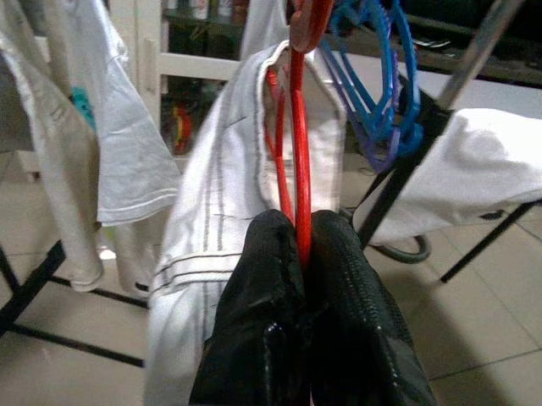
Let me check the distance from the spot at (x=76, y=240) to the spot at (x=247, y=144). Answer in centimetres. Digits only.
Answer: 41.4
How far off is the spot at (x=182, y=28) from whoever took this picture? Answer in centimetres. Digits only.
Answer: 96.0
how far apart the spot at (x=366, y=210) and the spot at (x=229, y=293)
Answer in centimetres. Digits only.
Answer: 44.5
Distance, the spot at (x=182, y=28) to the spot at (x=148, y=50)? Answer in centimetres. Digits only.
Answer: 11.3
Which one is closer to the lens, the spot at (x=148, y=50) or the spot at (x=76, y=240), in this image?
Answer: spot at (x=76, y=240)
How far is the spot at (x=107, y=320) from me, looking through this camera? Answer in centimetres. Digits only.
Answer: 85.5
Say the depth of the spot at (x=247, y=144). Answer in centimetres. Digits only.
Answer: 14.0
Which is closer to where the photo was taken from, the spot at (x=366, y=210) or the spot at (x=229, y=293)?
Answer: spot at (x=229, y=293)
